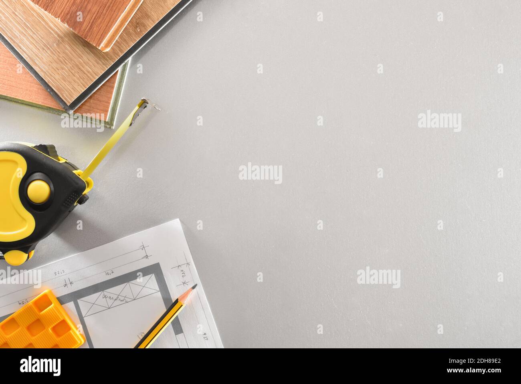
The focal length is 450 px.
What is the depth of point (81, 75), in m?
0.307
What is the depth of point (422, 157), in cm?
33.4
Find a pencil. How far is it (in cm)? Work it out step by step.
Pixel: (164, 320)
Opposite edges: (140, 347), (196, 284)
Apparent size = √((196 − 140)² + (347 − 284)²) = 84 px
True size ≈ 5.9 cm
Depth = focal length × true size ÷ apparent size = 450 × 5.9 ÷ 84 = 31.6 cm
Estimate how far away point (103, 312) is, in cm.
31.7
